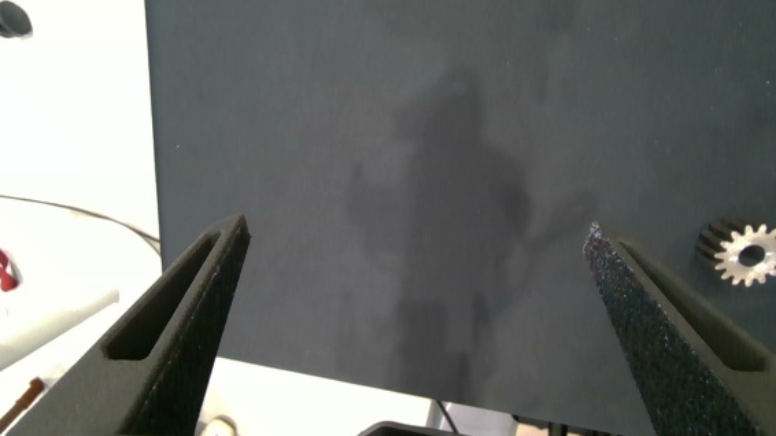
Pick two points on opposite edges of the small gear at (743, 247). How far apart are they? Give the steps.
Physical span ~ 4.1 cm
Edges: (738, 285), (747, 224)
Span in pixels = sqrt((747 - 738)**2 + (285 - 224)**2) = 62 px
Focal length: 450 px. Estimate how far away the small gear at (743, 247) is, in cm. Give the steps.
Distance = focal length * physical span / span in pixels = 450 * 4.1 / 62 = 29.8 cm
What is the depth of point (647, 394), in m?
0.096
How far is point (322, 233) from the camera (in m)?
0.353
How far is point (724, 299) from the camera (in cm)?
31.9
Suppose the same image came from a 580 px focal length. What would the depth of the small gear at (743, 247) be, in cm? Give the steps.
Distance = focal length * physical span / span in pixels = 580 * 4.1 / 62 = 38.4 cm
